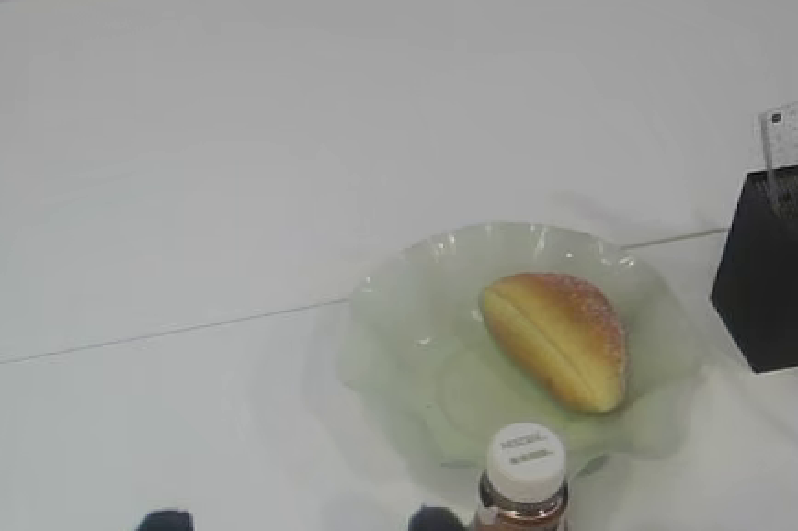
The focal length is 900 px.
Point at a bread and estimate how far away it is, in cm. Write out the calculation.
Location: (556, 324)
Edge pixels: (508, 277), (624, 393)
Size in the image = √((624 − 508)² + (393 − 277)²) = 164 px
Actual size ≈ 10.3 cm
Depth = focal length × actual size ÷ size in the image = 900 × 10.3 ÷ 164 = 56.5 cm
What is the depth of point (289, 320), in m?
0.673
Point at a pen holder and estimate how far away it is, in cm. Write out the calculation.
Location: (787, 287)
Edge pixels: (789, 168), (789, 366)
Size in the image = 366 − 168 = 198 px
Actual size ≈ 12.3 cm
Depth = focal length × actual size ÷ size in the image = 900 × 12.3 ÷ 198 = 55.9 cm
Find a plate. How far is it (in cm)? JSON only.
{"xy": [423, 364], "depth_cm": 61.7}
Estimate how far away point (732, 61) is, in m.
0.805
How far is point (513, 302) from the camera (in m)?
0.580
